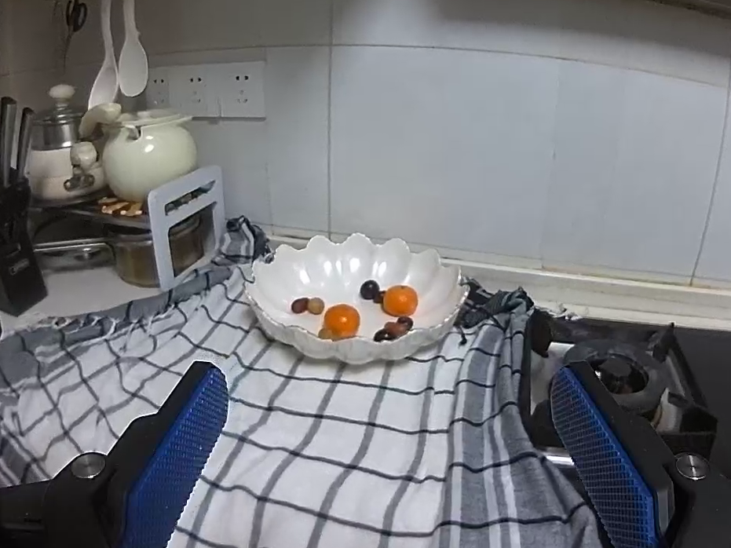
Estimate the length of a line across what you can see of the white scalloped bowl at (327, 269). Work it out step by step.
True span ≈ 27.5 cm
Edges: (245, 286), (459, 312)
Apparent span = √((459 − 245)² + (312 − 286)²) = 216 px
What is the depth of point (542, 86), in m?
0.62
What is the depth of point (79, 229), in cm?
76.2
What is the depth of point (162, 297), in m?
0.63
